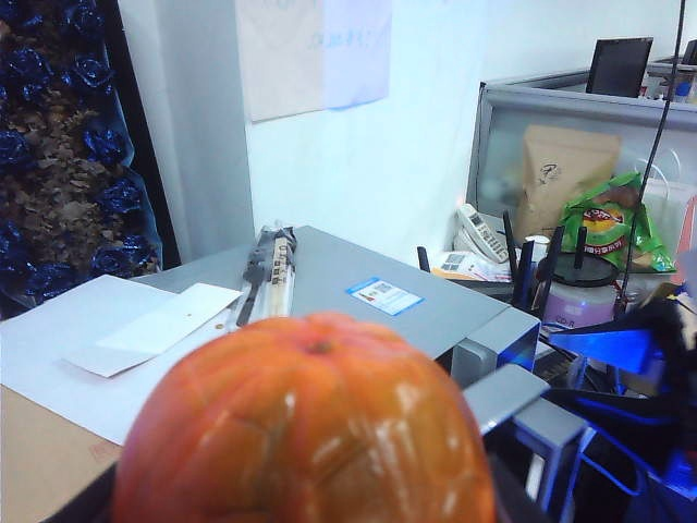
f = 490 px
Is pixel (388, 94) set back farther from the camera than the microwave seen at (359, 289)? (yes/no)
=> Yes.
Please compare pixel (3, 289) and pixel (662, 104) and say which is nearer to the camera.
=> pixel (3, 289)
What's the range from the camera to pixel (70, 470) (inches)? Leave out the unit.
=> 10.9
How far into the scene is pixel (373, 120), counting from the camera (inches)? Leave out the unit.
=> 32.7
